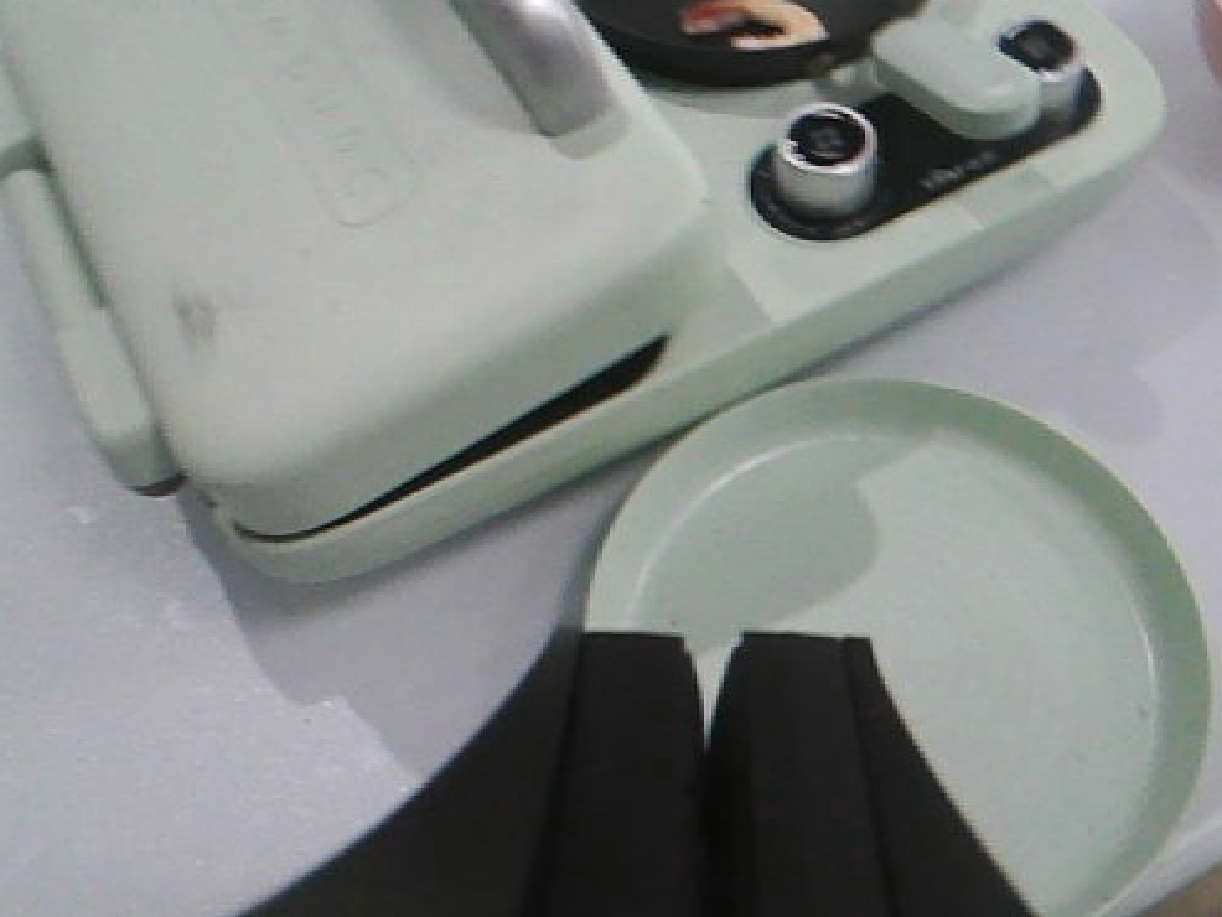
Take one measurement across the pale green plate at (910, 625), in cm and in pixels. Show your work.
Physical size ~ 18.1 cm
Edges: (685, 438), (1198, 776)
Size in the image = sqrt((1198 - 685)**2 + (776 - 438)**2) = 614 px
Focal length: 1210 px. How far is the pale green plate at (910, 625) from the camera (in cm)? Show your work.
Distance from the camera = focal length * physical size / size in the image = 1210 * 18.1 / 614 = 35.7 cm
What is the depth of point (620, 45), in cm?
43.2
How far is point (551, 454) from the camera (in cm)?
36.3
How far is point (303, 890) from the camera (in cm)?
7.3
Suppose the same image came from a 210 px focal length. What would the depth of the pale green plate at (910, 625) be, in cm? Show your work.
Distance from the camera = focal length * physical size / size in the image = 210 * 18.1 / 614 = 6.2 cm
